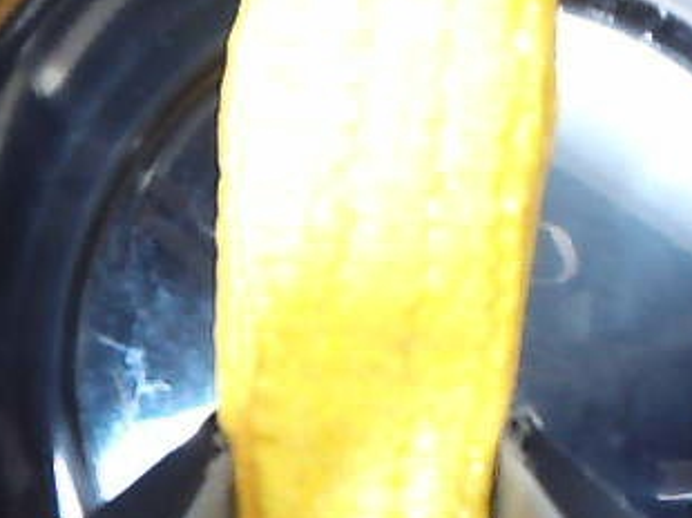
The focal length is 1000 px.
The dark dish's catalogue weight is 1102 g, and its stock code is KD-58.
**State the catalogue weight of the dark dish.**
1102 g

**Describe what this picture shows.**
A gripper holds a long, bright yellow object that looks like an ear of corn over a shiny dark blue plate.

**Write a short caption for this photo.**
Gripper holding corn above a plate

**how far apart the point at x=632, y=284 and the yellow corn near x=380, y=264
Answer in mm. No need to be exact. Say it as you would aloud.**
Eighty-seven millimetres.

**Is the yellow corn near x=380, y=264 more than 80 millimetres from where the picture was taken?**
Yes.

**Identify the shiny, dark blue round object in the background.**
It looks like a glossy plate or shallow dish.

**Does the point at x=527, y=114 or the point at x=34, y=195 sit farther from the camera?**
The point at x=34, y=195.

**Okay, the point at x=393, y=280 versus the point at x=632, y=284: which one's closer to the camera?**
The point at x=393, y=280.

